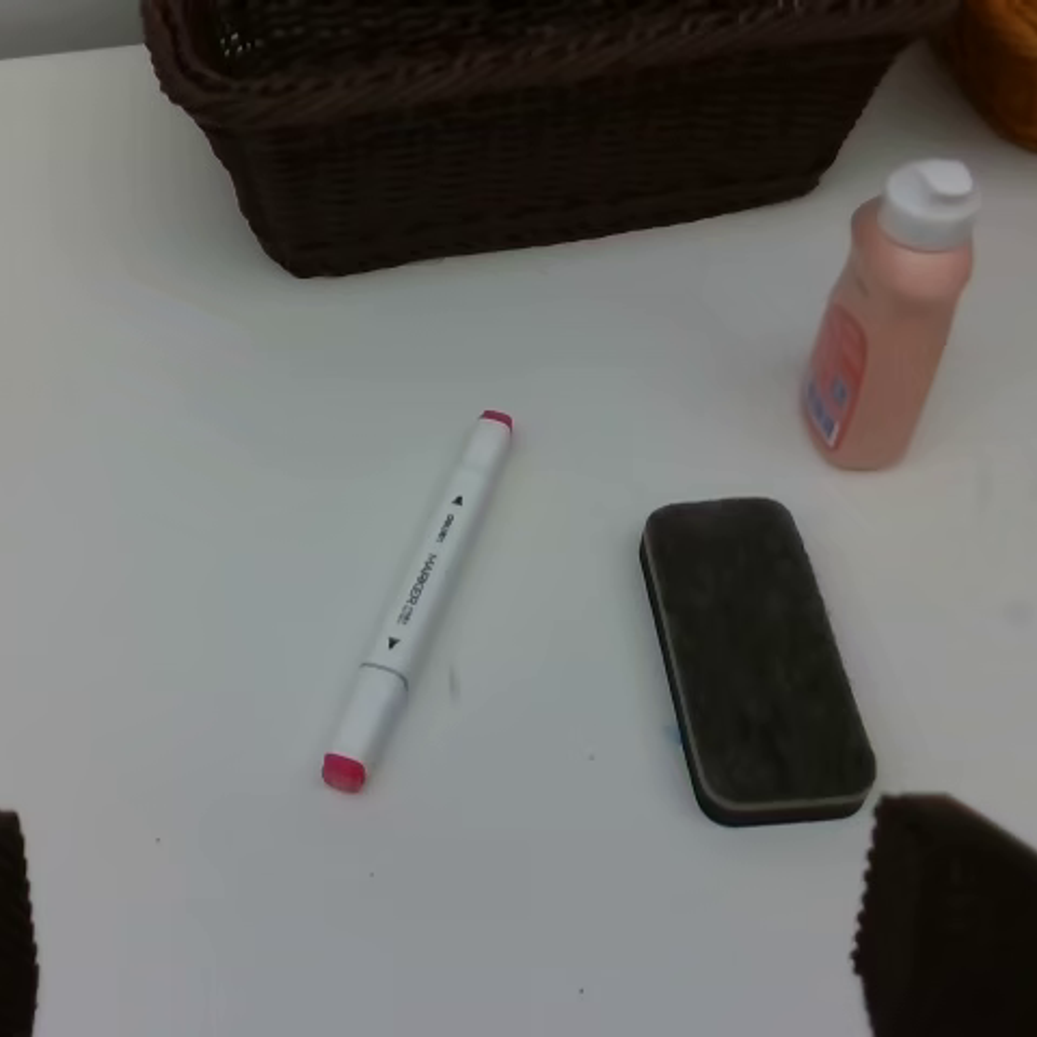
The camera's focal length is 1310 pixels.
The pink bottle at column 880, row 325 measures 4 centimeters across.
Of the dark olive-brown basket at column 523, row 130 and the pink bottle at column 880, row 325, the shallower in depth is the pink bottle.
